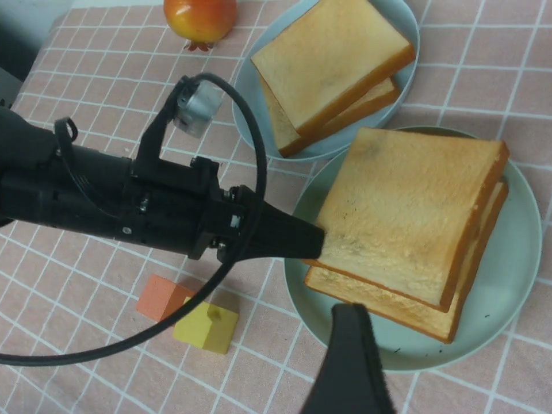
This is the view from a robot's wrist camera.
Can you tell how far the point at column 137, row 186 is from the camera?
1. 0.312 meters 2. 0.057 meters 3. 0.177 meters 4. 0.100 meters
1.
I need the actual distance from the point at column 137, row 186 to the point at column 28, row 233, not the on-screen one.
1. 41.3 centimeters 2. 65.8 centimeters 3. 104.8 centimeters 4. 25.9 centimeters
1.
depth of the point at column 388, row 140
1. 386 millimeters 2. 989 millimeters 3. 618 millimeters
1.
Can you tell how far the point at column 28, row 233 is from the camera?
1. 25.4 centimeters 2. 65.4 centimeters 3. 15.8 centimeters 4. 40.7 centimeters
2.
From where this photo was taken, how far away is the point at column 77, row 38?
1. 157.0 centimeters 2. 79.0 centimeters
2.
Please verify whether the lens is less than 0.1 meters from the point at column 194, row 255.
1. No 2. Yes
1.
